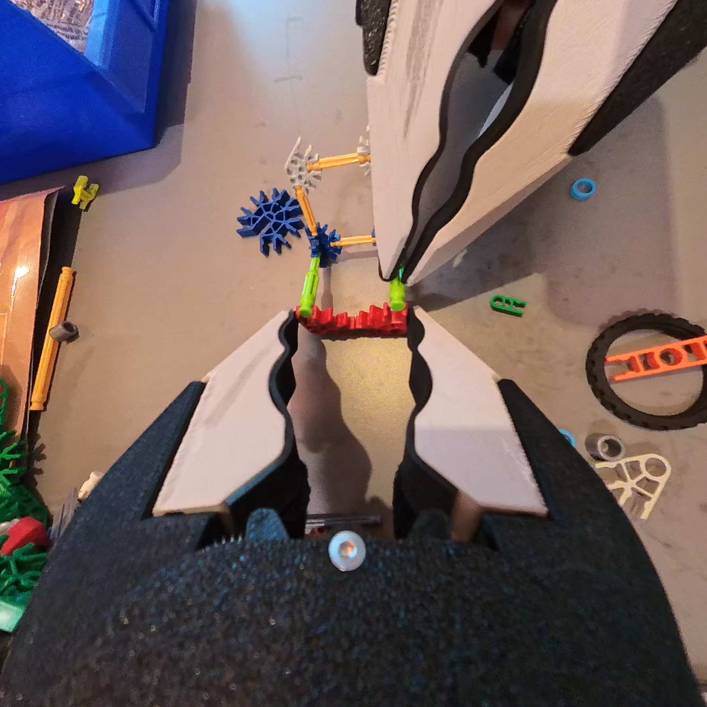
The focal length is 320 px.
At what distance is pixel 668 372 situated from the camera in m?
0.125

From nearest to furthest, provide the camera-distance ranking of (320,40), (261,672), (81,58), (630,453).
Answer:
(261,672), (630,453), (81,58), (320,40)

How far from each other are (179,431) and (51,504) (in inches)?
6.47

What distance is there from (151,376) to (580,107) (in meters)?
0.208

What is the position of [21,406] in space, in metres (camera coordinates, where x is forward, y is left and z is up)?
(0.178, 0.183, -0.029)

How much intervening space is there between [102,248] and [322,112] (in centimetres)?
16.0

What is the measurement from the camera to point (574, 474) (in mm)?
67

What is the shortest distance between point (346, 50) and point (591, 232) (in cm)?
17.8

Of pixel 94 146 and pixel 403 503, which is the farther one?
pixel 94 146

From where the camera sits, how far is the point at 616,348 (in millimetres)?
132

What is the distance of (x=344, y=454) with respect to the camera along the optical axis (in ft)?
0.482

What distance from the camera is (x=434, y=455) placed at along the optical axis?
71 millimetres

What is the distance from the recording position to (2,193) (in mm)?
232

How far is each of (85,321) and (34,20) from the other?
137mm

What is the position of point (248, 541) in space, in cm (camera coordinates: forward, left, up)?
(5.4, 1.7, -3.1)

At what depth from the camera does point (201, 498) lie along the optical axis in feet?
0.209

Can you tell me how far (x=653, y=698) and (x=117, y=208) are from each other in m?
0.285

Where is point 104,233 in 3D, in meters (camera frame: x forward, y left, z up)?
(0.203, 0.158, 0.076)

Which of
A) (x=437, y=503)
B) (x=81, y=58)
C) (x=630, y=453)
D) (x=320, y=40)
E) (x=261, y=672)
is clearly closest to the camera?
(x=261, y=672)

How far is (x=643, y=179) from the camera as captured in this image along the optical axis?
14.2 cm

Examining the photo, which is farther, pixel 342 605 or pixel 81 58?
pixel 81 58

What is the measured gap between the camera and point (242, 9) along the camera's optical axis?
21.7cm

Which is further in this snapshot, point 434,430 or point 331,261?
point 331,261
